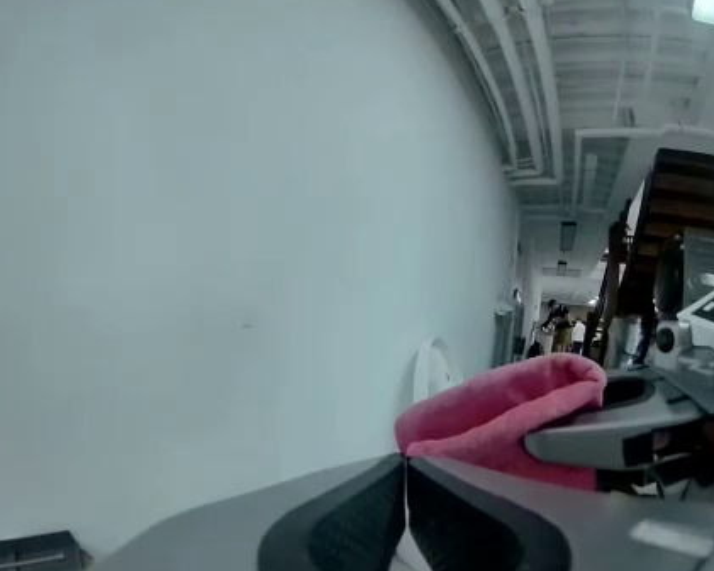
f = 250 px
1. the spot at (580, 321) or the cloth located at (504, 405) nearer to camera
The cloth located at (504, 405)
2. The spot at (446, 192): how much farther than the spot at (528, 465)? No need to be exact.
109 cm
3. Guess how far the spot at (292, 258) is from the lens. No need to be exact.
60 cm
